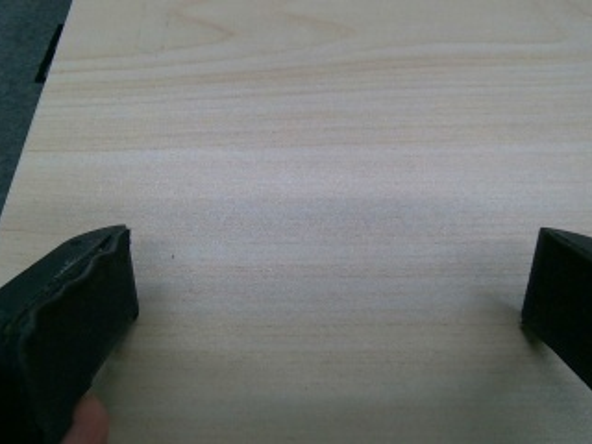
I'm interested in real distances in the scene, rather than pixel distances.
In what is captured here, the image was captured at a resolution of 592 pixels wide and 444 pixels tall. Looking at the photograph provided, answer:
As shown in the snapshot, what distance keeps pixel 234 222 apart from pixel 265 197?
0.011 meters

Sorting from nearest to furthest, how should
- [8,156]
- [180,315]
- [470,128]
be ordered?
[180,315]
[470,128]
[8,156]

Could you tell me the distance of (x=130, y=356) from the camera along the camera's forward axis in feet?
0.303

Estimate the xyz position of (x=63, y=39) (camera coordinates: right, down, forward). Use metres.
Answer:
(-0.082, -0.064, 0.140)

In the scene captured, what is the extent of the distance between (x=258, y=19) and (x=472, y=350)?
126mm

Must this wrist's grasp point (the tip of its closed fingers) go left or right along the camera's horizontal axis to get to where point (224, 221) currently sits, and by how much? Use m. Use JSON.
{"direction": "left", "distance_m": 0.028}

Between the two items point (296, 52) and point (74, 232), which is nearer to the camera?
point (74, 232)

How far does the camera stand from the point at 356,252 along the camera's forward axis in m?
0.104

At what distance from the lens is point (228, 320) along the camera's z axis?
96 millimetres

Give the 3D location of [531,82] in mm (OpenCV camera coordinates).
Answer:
(76, -45, 130)

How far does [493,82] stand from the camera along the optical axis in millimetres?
130

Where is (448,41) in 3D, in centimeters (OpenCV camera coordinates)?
(5.3, -6.2, 13.8)

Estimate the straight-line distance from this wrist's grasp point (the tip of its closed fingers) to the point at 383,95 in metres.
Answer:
0.053

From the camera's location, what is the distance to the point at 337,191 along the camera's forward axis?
112 millimetres

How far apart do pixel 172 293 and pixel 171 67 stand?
0.255 ft

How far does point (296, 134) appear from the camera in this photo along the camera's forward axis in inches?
4.74

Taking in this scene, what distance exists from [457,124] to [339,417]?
0.089 meters

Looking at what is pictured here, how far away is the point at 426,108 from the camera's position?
0.125 meters

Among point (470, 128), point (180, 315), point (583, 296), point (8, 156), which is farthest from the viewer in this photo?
point (8, 156)

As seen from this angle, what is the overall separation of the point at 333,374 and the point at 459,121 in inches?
3.29

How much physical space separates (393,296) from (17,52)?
1.159 meters

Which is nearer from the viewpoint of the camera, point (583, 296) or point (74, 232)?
point (583, 296)

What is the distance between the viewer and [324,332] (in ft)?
0.311

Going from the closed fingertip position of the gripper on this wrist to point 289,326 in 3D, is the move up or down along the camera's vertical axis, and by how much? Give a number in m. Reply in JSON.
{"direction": "down", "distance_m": 0.017}

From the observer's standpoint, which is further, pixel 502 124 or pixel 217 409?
pixel 502 124

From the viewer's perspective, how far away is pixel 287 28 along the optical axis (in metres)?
0.141

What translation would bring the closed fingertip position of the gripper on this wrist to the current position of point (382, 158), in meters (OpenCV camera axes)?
(0.016, -0.026, 0.003)
